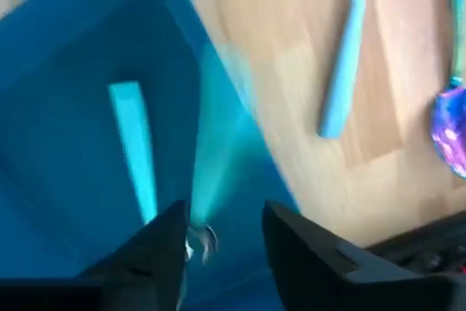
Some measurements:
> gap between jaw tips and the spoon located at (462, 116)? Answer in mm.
197 mm
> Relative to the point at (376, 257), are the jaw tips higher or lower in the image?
Higher
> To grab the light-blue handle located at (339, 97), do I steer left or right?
Right
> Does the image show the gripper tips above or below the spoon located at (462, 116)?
Below
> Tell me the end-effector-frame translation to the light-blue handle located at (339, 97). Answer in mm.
80 mm to the right / 27 mm up / 109 mm forward
